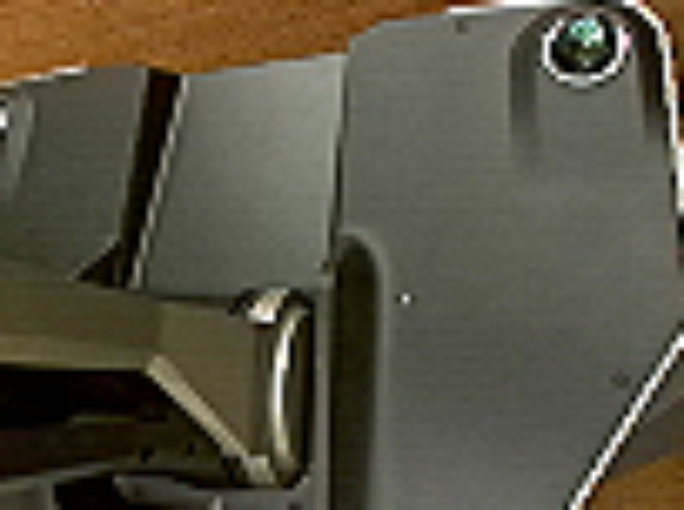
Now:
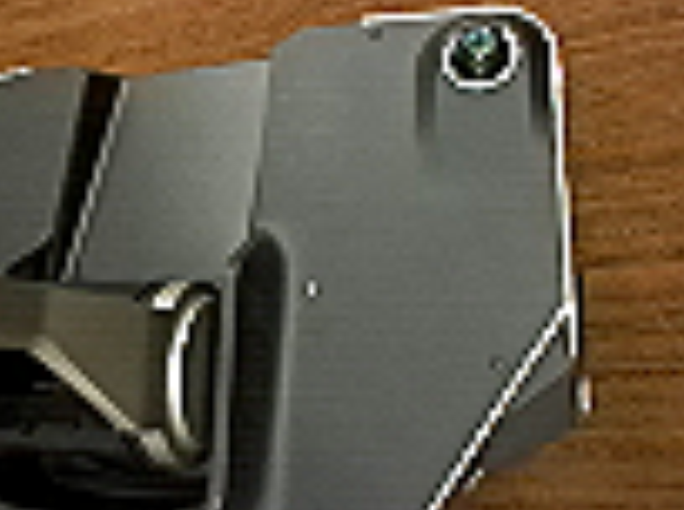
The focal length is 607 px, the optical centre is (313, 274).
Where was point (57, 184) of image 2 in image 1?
[123, 187]
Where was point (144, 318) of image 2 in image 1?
[248, 333]
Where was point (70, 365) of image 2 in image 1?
[184, 386]
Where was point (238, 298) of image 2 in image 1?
[335, 310]
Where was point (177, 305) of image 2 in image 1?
[278, 317]
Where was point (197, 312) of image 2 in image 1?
[298, 324]
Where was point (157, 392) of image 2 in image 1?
[260, 412]
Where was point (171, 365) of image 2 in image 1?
[273, 383]
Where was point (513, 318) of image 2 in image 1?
[635, 331]
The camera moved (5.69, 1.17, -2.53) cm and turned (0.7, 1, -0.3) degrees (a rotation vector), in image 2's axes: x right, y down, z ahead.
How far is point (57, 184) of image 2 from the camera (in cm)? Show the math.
Match in image 1: (123, 187)
Lens distortion: small
Without the rotation = (123, 187) rotated by (-0.7, -1, 0.3) degrees = (112, 193)
Parallax in x = 112 - 57 = 55 px
Pixels from centre = 112 - 313 = -201 px
Depth = (focal length * move right - pixels from centre * move ahead) / parallax = (607 * 5.69 - (-201) * (-2.53)) / 55 = (3453.83 - 508.53) / 55 = 2945.3 / 55 = 53.6 cm
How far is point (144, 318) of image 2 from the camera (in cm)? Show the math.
Match in image 1: (248, 333)
Lens distortion: small
Without the rotation = (248, 333) rotated by (-0.7, -1, 0.3) degrees = (237, 340)
Parallax in x = 237 - 144 = 93 px
Pixels from centre = 237 - 313 = -76 px
Depth = (focal length * move right - pixels from centre * move ahead) / parallax = (607 * 5.69 - (-76) * (-2.53)) / 93 = (3453.83 - 192.28) / 93 = 3261.55 / 93 = 35.1 cm
